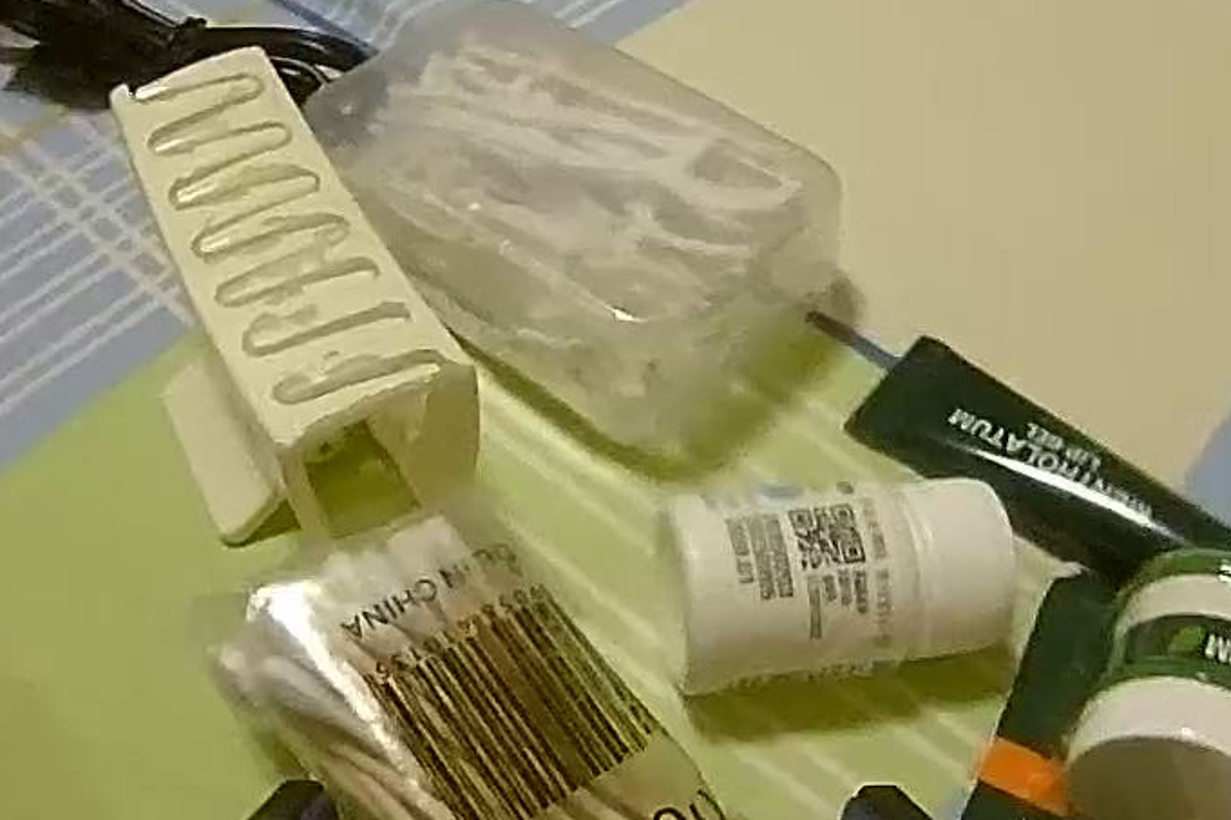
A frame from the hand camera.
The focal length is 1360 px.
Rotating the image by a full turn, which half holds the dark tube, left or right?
right
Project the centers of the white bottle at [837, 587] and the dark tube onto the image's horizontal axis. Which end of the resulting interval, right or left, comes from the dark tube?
right
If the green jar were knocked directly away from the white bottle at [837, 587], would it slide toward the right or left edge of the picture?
right
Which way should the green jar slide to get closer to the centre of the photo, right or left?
left
